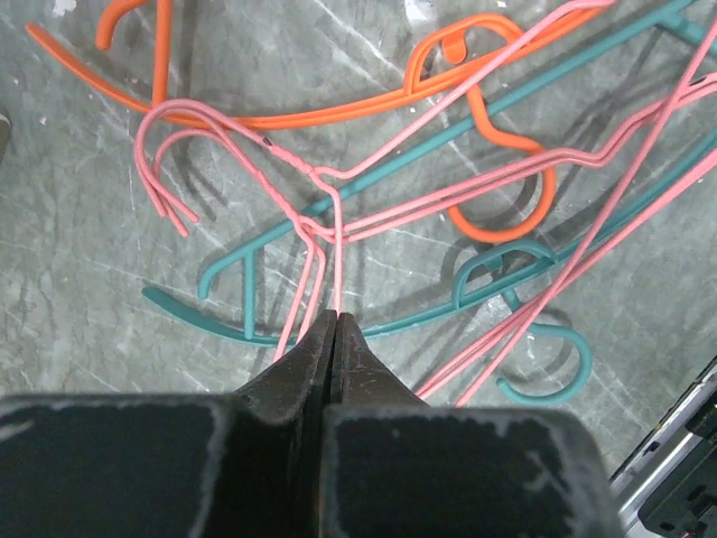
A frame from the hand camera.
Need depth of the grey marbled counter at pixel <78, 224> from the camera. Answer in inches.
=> 10.6
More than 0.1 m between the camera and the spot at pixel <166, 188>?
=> yes
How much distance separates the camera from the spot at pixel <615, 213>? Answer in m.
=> 0.250
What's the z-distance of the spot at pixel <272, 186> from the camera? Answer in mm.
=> 234
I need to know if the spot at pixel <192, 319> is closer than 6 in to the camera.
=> no
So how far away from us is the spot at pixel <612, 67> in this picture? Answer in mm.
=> 225
